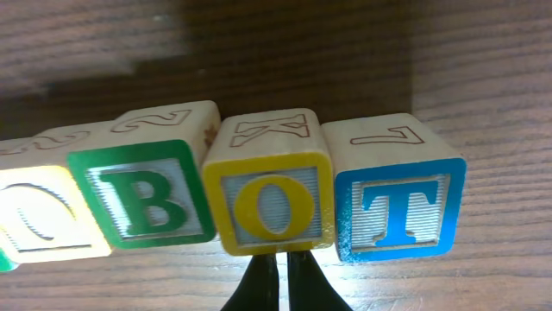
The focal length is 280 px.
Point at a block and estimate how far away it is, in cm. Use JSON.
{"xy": [267, 165], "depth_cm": 6.3}
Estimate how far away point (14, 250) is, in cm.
7.6
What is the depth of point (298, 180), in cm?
6.5
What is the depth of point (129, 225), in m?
0.072
